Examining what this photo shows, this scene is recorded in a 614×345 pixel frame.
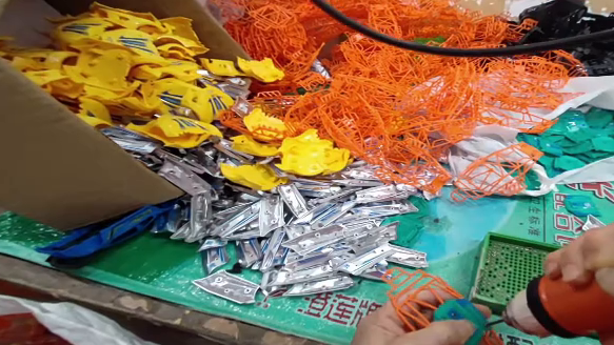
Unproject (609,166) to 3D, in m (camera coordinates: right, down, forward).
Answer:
(0.396, -0.007, 0.349)

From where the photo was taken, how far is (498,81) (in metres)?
0.452

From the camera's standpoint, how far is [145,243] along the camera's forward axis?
0.431m

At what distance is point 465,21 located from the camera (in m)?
0.610

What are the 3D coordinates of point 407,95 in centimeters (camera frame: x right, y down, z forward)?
(14.7, -15.2, 47.3)

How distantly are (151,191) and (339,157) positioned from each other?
0.645 feet

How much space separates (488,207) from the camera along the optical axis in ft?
1.225

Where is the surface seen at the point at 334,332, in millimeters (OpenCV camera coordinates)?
(27, 181, 305)

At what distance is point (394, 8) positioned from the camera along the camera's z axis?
63.0 cm

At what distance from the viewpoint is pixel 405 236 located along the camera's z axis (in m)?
0.360

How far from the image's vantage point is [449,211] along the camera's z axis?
38.1 centimetres

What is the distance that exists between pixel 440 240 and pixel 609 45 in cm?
62.6

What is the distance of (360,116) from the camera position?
466 mm

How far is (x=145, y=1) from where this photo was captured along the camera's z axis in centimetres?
51.4

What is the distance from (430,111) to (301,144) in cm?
18.5
